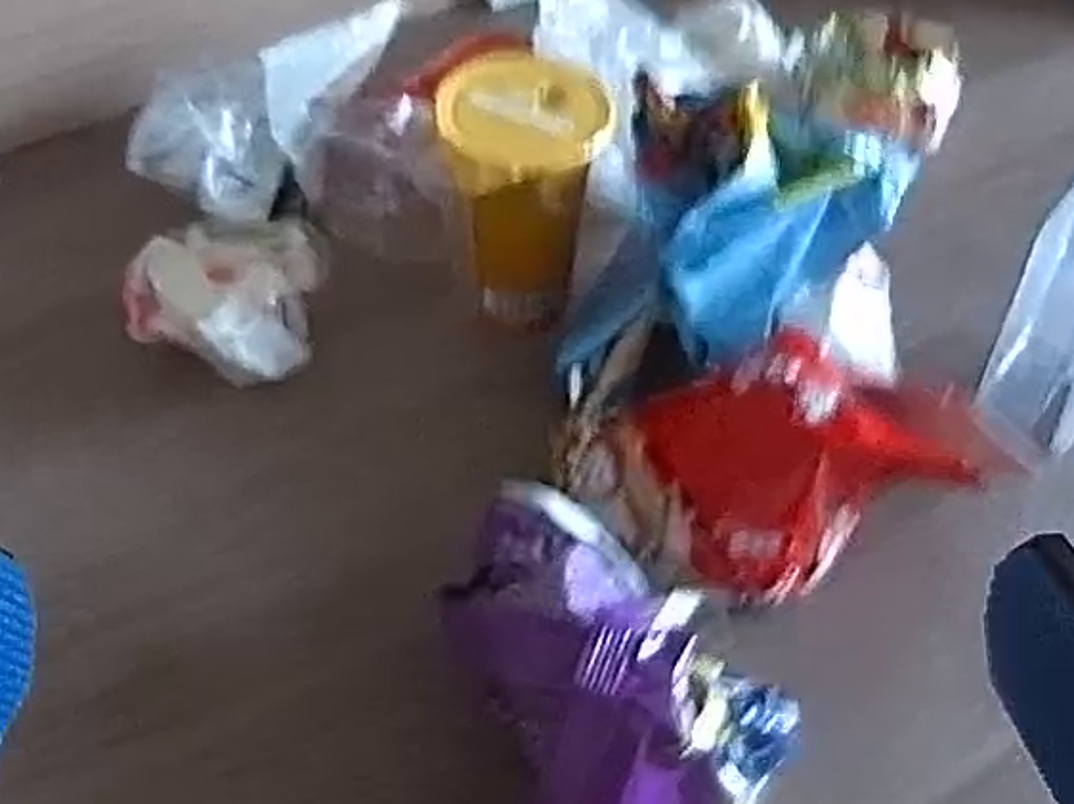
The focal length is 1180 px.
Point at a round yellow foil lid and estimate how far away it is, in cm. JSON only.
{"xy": [511, 117], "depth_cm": 36.7}
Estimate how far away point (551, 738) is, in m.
0.265
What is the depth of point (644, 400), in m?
0.362
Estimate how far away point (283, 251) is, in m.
0.395
